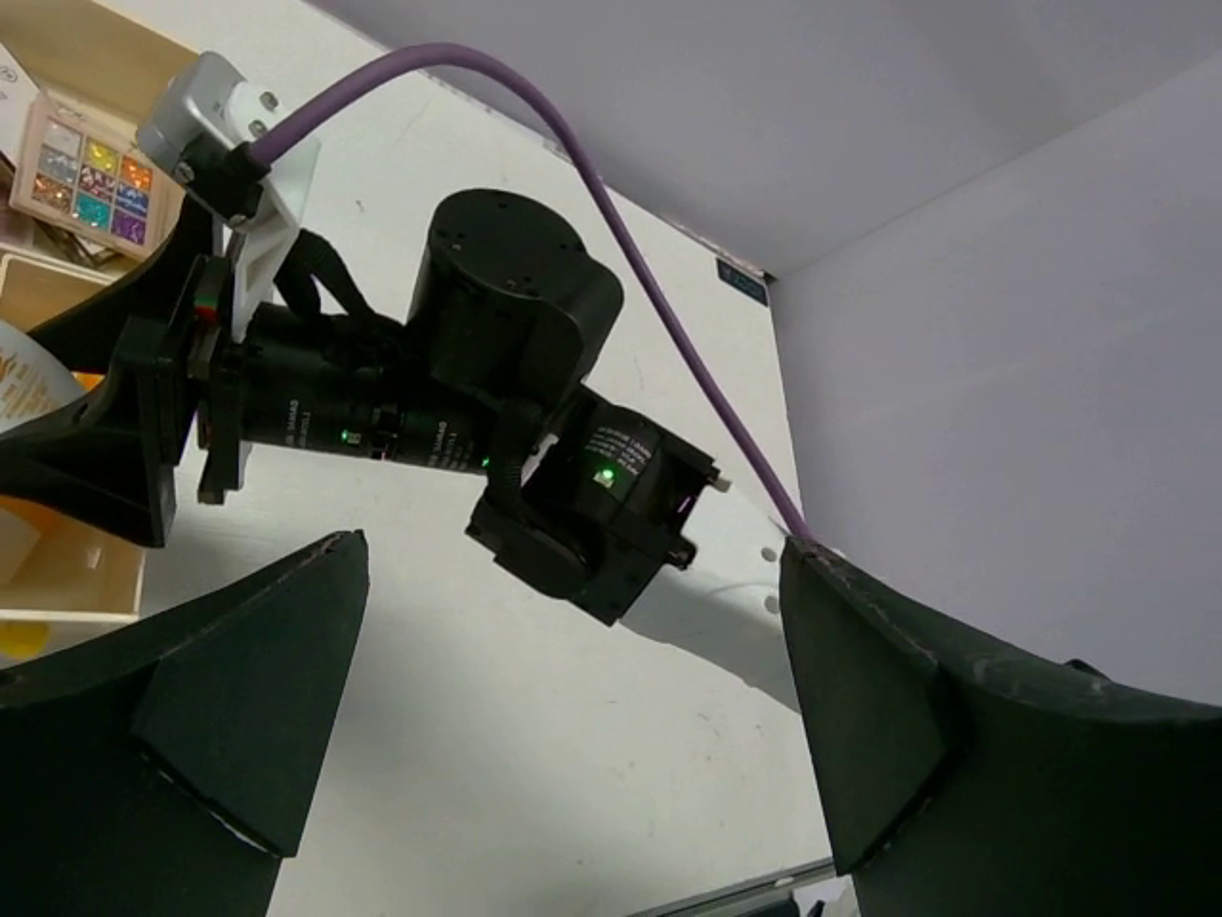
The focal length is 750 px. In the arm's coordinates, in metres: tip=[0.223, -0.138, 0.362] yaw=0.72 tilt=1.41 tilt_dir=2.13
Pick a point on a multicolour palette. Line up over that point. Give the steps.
Multicolour palette: pixel (83, 180)
Going straight down, the gripper lands at: (94, 711)
Gap right in the picture ≈ -0.088 m
Gap up in the picture ≈ 0.270 m
Picture right, in the arm's axes = (cos(yaw), sin(yaw)) = (cos(0.72), sin(0.72)) = (0.752, 0.659)
Picture up, in the arm's axes = (-sin(yaw), cos(yaw)) = (-0.659, 0.752)
Move = gap right × picture right + gap up × picture up = -0.088 × (0.752, 0.659) + 0.270 × (-0.659, 0.752) = (-0.244, 0.145) m
Goal = tip + move = (0.223, -0.138) + (-0.244, 0.145) = (-0.021, 0.007) m
Length of the move = √((-0.244)² + 0.145²) = 0.284 m
Lined up before the move (within 0.02 m)? 0.284 ≥ 0.02, so no
